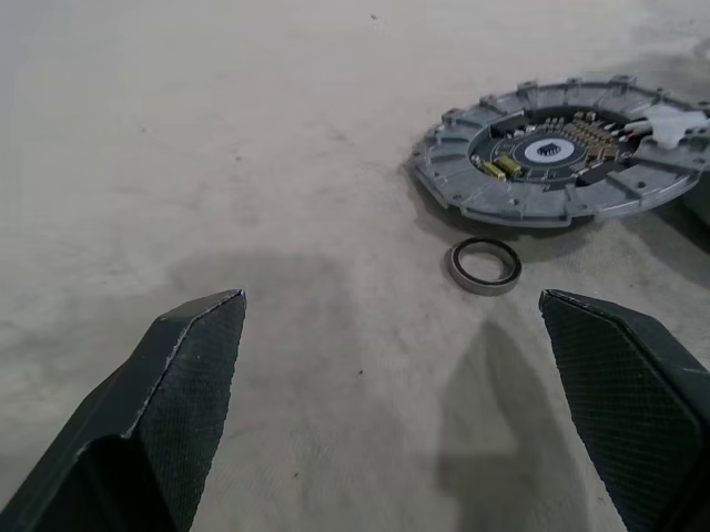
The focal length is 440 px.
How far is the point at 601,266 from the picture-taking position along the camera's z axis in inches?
5.10

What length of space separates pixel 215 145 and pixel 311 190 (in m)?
0.052

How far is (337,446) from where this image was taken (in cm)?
9.7

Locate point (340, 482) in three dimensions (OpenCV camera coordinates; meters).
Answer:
(-0.003, 0.045, 0.092)

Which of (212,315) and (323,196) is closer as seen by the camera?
(212,315)

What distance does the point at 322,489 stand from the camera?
91mm

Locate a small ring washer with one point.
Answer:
(484, 266)

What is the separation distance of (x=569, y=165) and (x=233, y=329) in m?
0.115

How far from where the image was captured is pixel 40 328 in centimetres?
12.1

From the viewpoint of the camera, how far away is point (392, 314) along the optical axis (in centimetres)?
12.0

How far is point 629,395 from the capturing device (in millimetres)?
70

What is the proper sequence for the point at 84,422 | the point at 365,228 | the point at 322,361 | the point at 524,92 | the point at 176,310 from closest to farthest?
the point at 84,422, the point at 176,310, the point at 322,361, the point at 365,228, the point at 524,92

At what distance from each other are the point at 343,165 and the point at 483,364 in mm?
95

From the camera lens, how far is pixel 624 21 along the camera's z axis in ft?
0.894

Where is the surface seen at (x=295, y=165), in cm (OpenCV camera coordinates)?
(-2.2, -4.0, 17.0)

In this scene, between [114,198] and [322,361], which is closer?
[322,361]

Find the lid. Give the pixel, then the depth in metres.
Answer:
(566, 154), 0.144 metres

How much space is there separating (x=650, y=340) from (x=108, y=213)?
162 mm

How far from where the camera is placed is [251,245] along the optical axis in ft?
0.461
